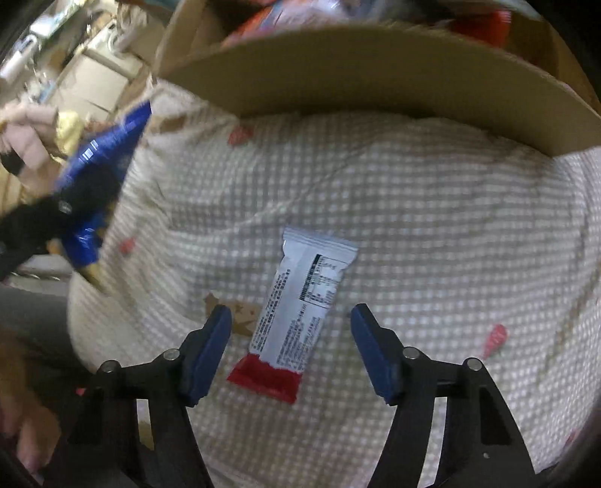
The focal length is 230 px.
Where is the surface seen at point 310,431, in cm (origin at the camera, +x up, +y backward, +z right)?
(-11.5, -11.3, 1.2)

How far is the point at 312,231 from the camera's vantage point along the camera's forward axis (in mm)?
130

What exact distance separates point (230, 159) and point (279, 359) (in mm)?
140

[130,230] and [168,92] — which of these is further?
[168,92]

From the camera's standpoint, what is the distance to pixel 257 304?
13.7cm

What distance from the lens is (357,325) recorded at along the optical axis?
9.9cm

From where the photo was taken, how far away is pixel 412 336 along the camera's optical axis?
107mm

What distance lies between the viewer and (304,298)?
0.127 m

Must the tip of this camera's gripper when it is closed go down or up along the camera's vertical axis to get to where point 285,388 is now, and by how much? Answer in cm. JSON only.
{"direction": "down", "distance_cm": 4.7}

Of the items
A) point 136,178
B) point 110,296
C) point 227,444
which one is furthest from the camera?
point 136,178

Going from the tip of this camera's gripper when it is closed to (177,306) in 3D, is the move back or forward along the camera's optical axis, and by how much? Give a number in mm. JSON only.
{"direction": "forward", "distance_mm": 37}

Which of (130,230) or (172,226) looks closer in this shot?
(172,226)

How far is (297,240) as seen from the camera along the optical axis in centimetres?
13.2

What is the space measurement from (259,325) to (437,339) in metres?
0.105

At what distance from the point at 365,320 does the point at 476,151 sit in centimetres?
12.2

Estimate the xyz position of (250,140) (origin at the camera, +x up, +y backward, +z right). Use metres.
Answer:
(0.080, -0.155, -0.030)

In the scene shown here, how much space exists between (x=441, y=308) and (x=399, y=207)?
60 mm

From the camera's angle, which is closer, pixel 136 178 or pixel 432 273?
pixel 432 273

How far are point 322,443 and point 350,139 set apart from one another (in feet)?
0.635

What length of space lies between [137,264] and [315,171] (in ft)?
0.616

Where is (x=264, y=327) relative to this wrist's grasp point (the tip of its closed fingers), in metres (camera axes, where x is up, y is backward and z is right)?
(-0.010, -0.003, -0.017)

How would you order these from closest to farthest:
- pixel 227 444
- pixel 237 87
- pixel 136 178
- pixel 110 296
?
pixel 237 87, pixel 227 444, pixel 110 296, pixel 136 178

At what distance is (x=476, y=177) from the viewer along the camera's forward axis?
0.097m

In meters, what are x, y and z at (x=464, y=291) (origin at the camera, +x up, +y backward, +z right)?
(-0.023, -0.098, 0.093)

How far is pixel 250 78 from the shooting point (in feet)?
0.287

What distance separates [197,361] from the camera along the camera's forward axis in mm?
72

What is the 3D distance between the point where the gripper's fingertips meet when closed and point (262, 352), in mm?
32
